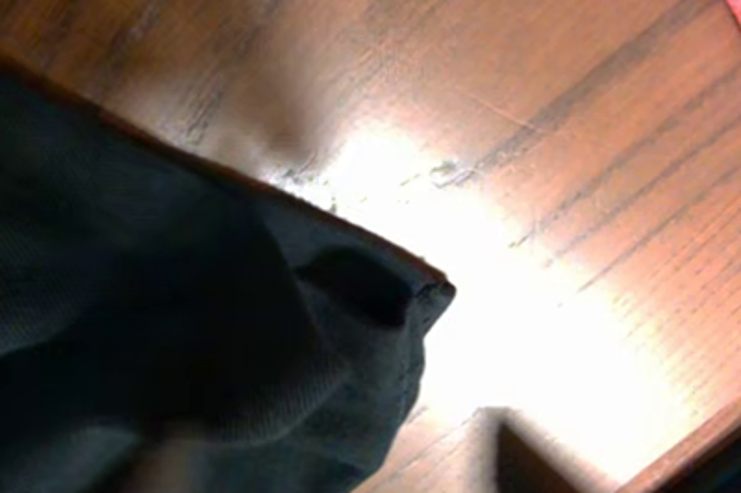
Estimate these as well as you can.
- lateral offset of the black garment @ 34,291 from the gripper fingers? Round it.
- Left by 5 cm
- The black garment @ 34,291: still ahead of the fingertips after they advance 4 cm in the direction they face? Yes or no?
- No
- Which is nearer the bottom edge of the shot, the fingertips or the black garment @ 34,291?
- The fingertips
